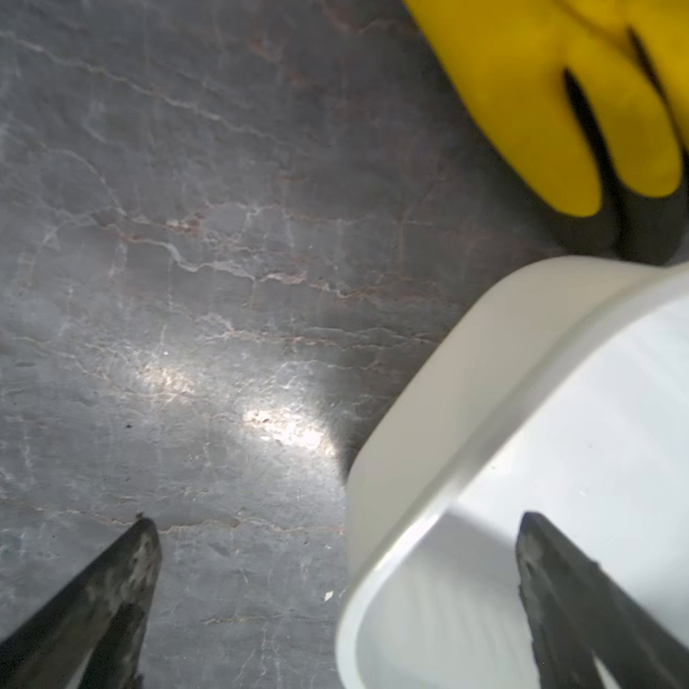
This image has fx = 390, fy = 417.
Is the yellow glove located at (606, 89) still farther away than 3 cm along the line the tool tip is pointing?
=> yes
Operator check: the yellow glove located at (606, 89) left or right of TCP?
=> right
